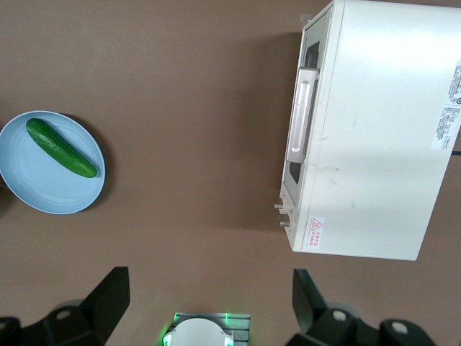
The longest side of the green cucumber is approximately 15.9 cm.
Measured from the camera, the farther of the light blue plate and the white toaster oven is the light blue plate.
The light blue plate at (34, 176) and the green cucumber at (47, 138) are 11.9 cm apart.
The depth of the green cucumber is 54.9 cm.
